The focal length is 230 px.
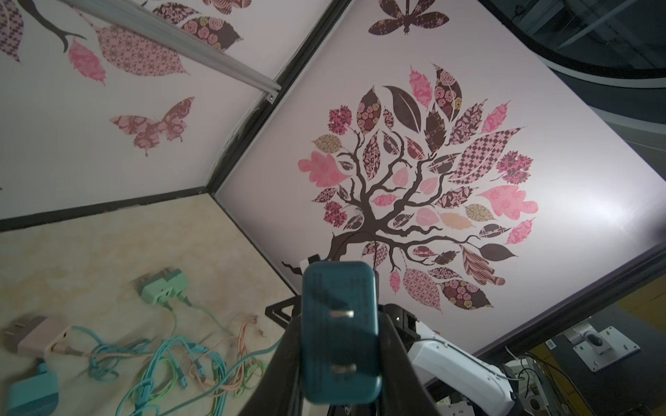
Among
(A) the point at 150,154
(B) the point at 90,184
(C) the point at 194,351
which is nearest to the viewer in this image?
(C) the point at 194,351

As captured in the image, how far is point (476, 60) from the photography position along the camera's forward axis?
0.618 metres

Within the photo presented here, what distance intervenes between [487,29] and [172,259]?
97.2 centimetres

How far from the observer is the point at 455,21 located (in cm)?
61.8

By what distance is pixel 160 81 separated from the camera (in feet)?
1.607

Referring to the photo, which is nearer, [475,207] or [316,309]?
[316,309]

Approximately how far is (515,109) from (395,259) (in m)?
0.513

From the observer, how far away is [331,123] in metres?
0.749

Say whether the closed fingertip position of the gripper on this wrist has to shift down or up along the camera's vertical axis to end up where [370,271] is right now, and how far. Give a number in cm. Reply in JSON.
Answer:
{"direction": "up", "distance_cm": 2.6}

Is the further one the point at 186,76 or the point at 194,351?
the point at 186,76

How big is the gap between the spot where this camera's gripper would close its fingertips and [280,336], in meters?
0.655

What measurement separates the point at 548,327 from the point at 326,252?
66.6cm

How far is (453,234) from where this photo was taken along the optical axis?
699mm

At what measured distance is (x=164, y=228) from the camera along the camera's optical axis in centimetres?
62.0

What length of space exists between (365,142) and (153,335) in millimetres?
669

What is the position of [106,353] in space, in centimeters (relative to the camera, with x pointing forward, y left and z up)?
(38.3, 37.9, -24.1)

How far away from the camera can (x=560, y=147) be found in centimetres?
59.7

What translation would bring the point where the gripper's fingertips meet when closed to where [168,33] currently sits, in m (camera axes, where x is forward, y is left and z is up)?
(0.293, 0.281, 0.307)

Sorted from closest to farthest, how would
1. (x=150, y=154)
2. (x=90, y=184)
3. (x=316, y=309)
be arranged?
(x=316, y=309) → (x=90, y=184) → (x=150, y=154)

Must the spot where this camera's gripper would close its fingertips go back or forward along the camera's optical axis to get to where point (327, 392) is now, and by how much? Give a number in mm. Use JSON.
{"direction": "back", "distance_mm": 21}

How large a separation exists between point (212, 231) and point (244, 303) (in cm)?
23.7

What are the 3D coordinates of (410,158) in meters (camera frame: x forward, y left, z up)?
(0.700, -0.223, 0.111)

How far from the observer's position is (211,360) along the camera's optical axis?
493 mm

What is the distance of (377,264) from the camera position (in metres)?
0.776

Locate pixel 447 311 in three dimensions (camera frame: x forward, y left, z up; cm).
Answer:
(73.9, -35.2, -33.8)

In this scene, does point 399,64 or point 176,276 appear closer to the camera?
point 176,276

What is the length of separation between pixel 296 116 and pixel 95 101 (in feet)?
1.559
